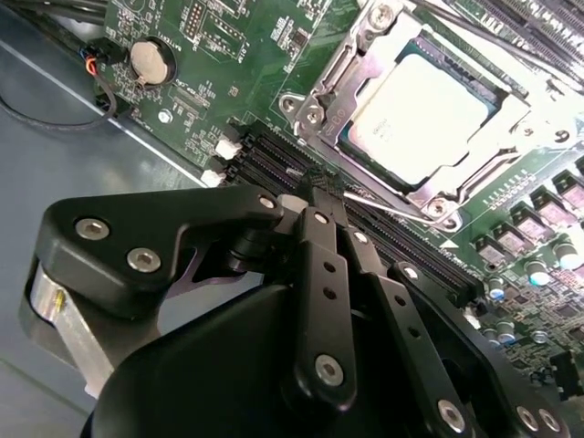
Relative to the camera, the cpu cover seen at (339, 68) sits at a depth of 14 cm.
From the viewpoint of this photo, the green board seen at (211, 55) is 16 cm away.
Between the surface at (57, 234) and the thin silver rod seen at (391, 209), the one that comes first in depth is the surface at (57, 234).
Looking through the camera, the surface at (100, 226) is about 7 cm away.
